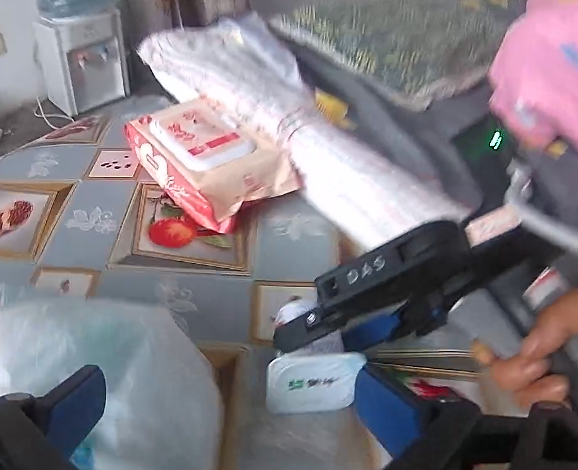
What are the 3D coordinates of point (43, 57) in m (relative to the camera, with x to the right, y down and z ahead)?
(-0.867, -0.660, 1.471)

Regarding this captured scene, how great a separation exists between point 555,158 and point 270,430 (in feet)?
1.647

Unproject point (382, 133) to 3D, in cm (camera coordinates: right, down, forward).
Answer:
(10.2, -10.9, 49.7)

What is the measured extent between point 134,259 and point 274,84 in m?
0.249

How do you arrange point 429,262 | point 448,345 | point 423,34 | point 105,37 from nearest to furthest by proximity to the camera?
1. point 429,262
2. point 448,345
3. point 423,34
4. point 105,37

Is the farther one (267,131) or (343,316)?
(267,131)

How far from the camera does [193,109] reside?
492 millimetres

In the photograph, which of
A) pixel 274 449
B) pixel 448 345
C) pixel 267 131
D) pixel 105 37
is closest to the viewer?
pixel 274 449

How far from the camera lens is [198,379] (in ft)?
0.861

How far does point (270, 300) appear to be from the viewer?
37.3cm

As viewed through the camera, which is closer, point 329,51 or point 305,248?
point 305,248

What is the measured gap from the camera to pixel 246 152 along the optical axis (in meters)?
0.444

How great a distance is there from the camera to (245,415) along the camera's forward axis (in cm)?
29.8

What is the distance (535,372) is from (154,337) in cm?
20.3

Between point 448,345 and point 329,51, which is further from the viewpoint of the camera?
point 329,51

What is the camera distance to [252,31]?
0.621 m

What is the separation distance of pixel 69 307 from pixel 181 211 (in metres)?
0.222

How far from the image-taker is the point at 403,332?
0.299m

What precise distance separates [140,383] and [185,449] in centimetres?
4.5

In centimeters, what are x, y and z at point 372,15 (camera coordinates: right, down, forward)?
(14.1, -34.9, 69.4)

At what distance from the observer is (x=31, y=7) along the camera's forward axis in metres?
1.390

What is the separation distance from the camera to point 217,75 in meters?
0.508

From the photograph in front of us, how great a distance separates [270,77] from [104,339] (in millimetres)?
386
